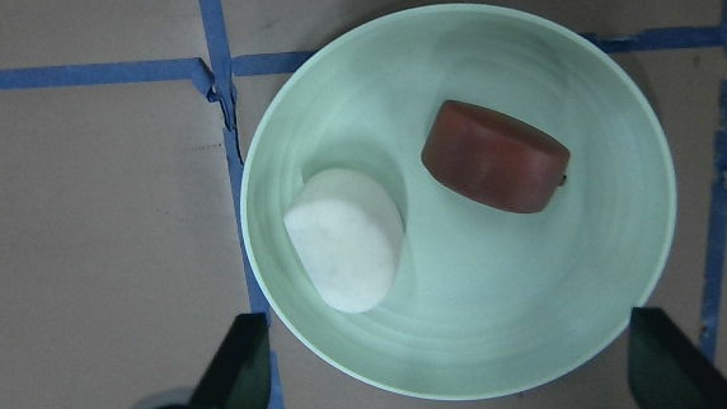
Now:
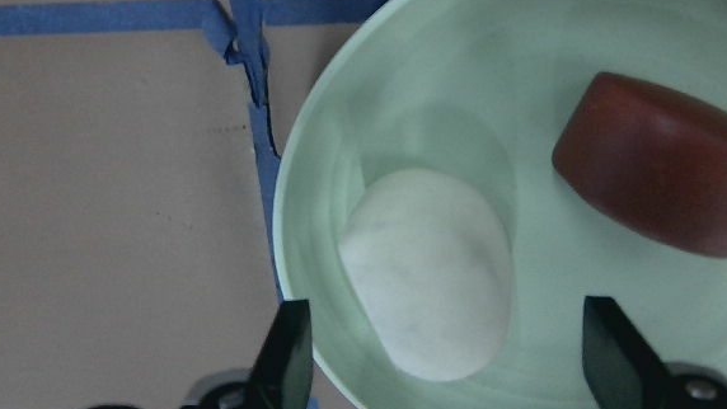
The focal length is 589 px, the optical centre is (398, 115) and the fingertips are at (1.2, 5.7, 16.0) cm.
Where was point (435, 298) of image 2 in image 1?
[346, 249]
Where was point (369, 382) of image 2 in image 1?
[308, 318]
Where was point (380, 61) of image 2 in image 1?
[308, 97]
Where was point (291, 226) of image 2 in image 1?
[253, 210]
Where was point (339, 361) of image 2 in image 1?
[287, 303]
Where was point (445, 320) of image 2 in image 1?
[354, 264]
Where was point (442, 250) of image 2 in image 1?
[349, 216]
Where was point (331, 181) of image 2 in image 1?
[279, 179]
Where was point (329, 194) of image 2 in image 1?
[279, 189]
